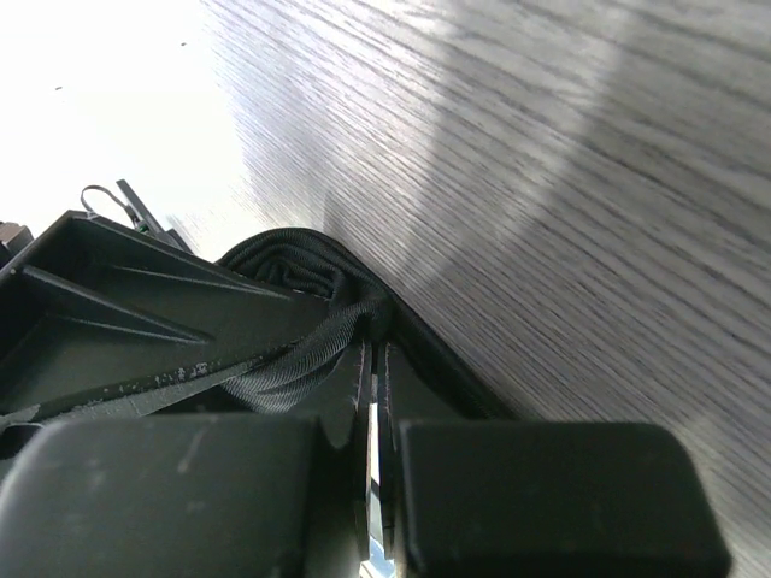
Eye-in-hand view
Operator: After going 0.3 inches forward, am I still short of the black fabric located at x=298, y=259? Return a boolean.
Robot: True
